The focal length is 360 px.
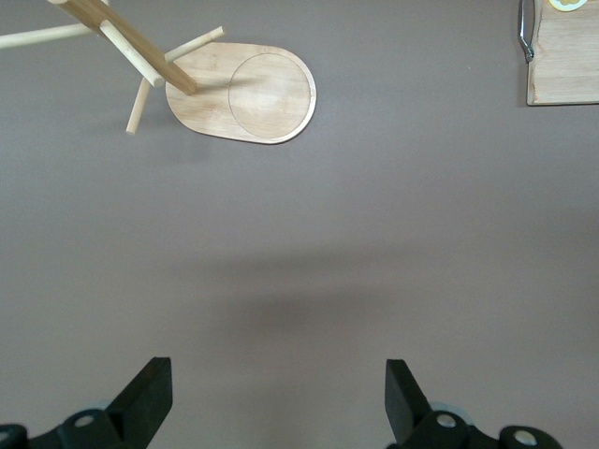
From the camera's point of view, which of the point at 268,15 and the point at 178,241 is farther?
the point at 178,241

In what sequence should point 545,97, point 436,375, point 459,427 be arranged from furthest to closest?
point 436,375
point 545,97
point 459,427

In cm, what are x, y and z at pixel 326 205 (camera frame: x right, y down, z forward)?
(3.6, -3.5, 55.2)

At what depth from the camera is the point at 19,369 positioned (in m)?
0.598

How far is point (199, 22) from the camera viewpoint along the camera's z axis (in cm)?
51.3

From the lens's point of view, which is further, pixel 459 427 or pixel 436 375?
pixel 436 375

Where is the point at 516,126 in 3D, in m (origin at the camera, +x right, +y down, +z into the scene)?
(0.316, -0.151, 0.531)

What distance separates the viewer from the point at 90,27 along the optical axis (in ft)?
0.927

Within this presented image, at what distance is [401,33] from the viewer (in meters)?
0.512

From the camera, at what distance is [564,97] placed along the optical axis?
1.671ft

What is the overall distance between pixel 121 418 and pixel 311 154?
0.465 meters

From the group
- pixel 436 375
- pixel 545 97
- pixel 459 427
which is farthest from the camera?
pixel 436 375

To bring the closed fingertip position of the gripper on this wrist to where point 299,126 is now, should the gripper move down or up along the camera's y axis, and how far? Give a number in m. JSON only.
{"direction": "up", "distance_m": 0.210}

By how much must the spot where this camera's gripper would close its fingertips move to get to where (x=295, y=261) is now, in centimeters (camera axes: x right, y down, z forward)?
(-0.1, -1.1, 40.2)

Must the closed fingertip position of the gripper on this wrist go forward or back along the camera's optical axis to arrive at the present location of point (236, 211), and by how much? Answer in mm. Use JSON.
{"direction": "forward", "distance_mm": 391}

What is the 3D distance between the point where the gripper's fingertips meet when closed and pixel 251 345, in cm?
45.0

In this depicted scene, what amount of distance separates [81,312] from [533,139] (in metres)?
0.751

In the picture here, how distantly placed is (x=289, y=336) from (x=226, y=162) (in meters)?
0.292

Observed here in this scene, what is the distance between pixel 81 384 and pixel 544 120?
0.843 meters

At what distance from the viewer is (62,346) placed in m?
0.592

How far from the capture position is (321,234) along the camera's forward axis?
55.9cm

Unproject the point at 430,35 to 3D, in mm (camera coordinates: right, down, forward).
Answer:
(182, -276, 513)

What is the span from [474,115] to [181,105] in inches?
16.88

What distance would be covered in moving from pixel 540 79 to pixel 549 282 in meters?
0.307

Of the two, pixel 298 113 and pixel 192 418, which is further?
pixel 192 418

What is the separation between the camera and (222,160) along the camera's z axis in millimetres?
543

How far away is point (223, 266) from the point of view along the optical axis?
56.9 cm
